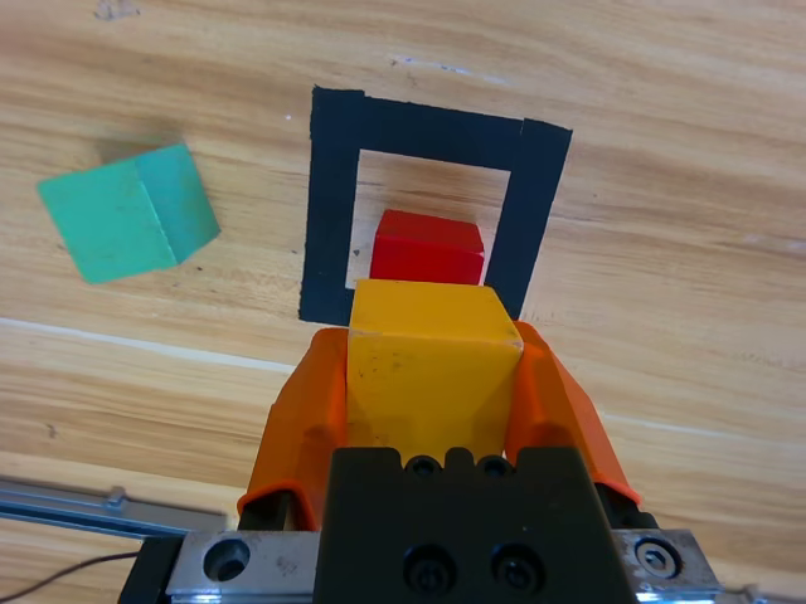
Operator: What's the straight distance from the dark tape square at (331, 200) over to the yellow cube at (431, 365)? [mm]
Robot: 112
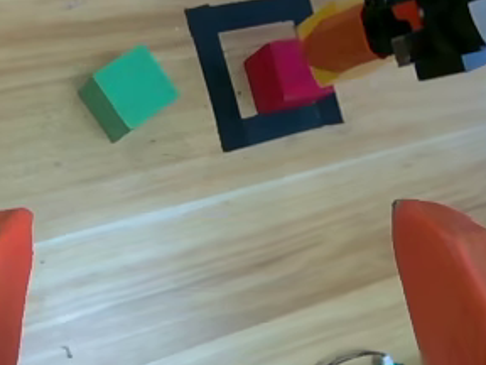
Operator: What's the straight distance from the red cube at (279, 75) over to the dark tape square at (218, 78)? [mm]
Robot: 48
